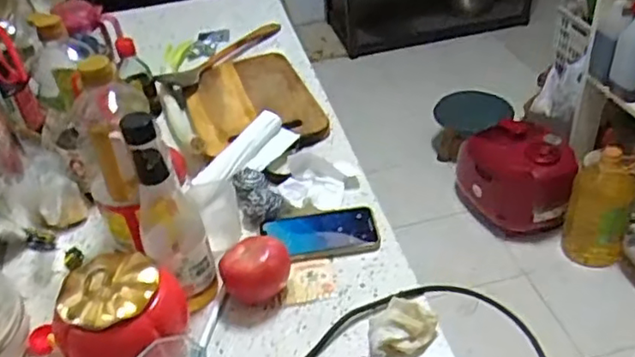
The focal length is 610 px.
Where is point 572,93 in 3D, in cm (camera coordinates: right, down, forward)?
(86.0, -28.6, 204.1)

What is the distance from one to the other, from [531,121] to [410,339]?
4.809 ft

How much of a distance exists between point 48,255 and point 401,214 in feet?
5.07

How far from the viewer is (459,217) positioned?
1932 mm

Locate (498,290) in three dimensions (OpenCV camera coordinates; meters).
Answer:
(0.516, 0.320, 1.725)

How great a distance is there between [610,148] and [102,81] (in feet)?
4.64

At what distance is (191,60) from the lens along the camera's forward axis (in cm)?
120.0

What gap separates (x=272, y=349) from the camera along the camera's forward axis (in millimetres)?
649

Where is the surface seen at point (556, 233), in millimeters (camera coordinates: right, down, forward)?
(736, 169, 1860)

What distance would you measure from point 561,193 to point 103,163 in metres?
1.54

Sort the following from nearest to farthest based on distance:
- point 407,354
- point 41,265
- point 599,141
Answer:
point 407,354, point 41,265, point 599,141

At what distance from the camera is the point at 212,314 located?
0.69m

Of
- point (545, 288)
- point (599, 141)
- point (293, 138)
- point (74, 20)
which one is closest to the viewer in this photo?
point (293, 138)

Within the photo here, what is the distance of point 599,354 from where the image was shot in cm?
158.1

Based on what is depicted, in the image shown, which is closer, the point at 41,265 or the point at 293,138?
the point at 41,265

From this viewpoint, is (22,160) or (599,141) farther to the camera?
(599,141)

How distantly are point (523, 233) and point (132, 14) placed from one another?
128.7 centimetres

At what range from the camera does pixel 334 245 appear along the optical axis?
2.485 feet

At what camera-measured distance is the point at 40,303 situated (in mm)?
726

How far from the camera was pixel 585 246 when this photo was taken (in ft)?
5.83

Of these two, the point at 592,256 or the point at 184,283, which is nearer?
the point at 184,283

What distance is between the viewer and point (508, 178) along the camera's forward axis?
1.83m

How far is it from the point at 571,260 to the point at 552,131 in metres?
0.40
